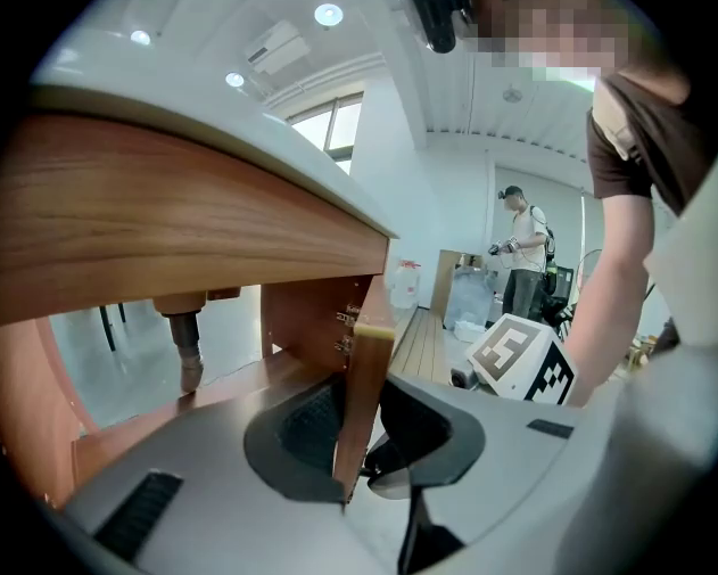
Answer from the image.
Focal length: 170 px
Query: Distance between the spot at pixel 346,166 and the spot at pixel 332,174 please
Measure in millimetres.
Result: 3965 mm
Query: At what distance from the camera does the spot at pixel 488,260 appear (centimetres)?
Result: 213.0 cm
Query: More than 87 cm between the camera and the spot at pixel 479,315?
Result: yes
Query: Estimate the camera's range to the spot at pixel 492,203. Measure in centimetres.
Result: 200.1 cm
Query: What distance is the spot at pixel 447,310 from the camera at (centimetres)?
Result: 196.5 cm
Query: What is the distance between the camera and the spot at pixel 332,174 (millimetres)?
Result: 118 mm
